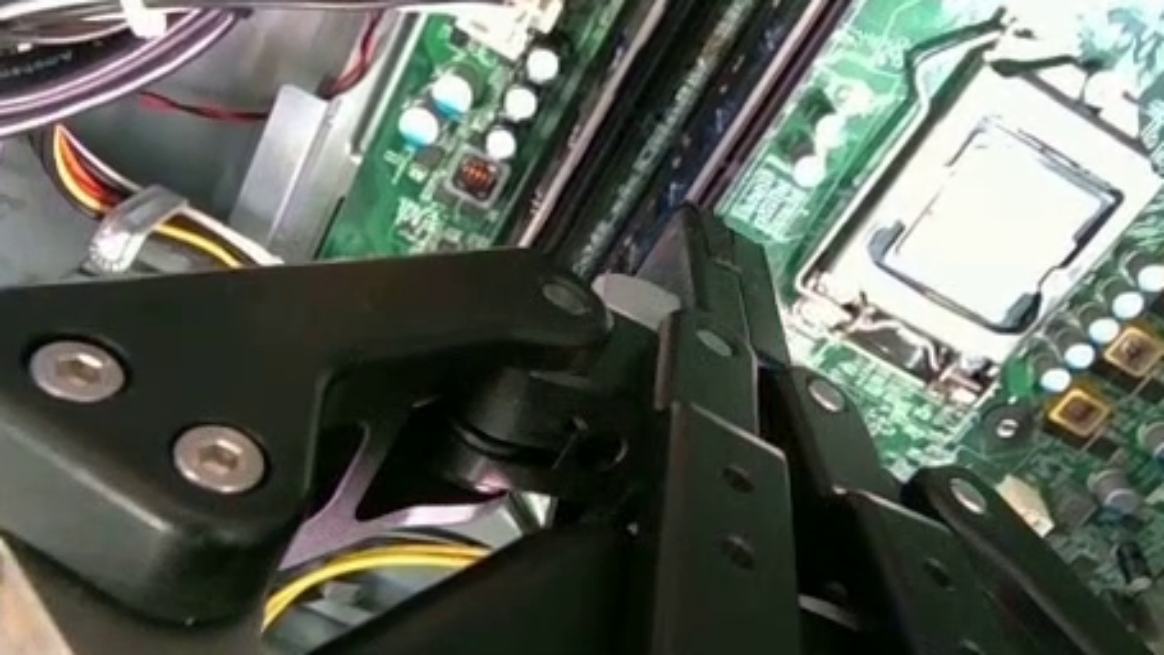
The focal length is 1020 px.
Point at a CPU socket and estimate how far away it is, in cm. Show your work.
Pixel: (998, 203)
Opposite edges: (875, 351), (1080, 102)
Apparent span = √((1080 - 875)² + (351 - 102)²) = 323 px
True span ≈ 6.6 cm
Depth = focal length · true span / apparent span = 1020 · 6.6 / 323 = 20.8 cm
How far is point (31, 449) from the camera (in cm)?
6.8
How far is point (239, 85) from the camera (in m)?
0.22
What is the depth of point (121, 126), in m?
0.23
